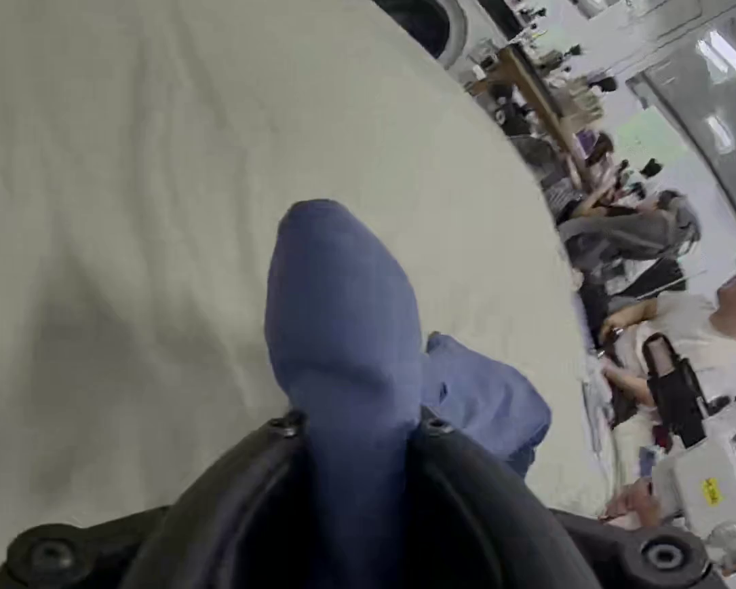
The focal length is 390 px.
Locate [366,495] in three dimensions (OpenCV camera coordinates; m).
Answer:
(0.000, 0.052, 0.093)

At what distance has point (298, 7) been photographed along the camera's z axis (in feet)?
1.435

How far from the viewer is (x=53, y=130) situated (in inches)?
6.22

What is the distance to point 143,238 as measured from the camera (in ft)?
0.634

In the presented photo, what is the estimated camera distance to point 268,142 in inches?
11.72

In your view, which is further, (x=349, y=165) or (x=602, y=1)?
(x=602, y=1)

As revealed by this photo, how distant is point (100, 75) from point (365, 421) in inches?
10.38

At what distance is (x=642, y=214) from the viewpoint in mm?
1393

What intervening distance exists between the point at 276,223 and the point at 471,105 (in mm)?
944

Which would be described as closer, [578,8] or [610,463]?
[610,463]

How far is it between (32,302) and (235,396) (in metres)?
0.121

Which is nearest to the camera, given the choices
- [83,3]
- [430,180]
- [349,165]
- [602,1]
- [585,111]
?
[83,3]

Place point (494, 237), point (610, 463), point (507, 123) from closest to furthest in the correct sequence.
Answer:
point (494, 237) < point (610, 463) < point (507, 123)

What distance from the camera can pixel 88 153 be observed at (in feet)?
0.573

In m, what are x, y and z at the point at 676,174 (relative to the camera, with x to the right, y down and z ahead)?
(4.014, -1.359, 3.794)

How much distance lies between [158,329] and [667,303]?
1.579m

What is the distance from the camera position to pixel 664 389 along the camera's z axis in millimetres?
309

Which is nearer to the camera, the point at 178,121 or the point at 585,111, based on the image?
the point at 178,121

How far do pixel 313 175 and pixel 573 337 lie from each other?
0.799 metres

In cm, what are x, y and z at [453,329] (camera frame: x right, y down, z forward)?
(9.4, 4.0, 42.3)

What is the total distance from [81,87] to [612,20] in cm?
747.3

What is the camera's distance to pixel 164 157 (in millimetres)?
216

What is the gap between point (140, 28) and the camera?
21.8 centimetres
